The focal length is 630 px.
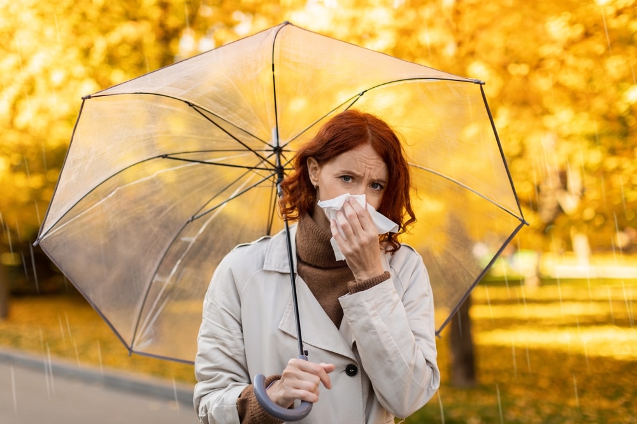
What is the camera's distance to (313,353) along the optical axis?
86.0 inches

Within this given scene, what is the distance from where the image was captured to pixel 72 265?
2857mm

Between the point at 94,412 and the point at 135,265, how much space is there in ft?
18.0

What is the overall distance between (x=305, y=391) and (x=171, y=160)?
4.73ft

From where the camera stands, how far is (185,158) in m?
2.89

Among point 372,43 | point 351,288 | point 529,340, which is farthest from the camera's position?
point 529,340

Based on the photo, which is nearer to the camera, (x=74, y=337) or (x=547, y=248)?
(x=547, y=248)

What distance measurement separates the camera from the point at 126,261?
2949 millimetres

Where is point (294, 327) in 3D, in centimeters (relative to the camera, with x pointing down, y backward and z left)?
(40, -218, 8)

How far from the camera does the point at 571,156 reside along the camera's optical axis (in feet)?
21.7

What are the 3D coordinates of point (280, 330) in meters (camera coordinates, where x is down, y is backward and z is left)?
(0.41, -2.19, 0.13)

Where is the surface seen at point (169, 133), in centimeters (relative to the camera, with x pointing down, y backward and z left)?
(-35, -278, 66)

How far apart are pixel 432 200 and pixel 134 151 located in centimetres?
137

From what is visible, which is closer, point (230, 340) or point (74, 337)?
point (230, 340)

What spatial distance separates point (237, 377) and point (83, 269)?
1.11 metres

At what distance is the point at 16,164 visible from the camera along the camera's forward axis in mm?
12055

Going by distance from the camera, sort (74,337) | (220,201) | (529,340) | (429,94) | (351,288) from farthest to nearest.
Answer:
(74,337) → (529,340) → (220,201) → (429,94) → (351,288)

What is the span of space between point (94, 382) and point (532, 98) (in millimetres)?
7230

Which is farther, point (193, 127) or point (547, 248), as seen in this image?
point (547, 248)

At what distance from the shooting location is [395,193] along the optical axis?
92.7 inches

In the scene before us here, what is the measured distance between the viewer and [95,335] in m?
13.7

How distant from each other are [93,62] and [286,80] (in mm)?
7326

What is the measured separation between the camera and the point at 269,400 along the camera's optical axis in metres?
1.91
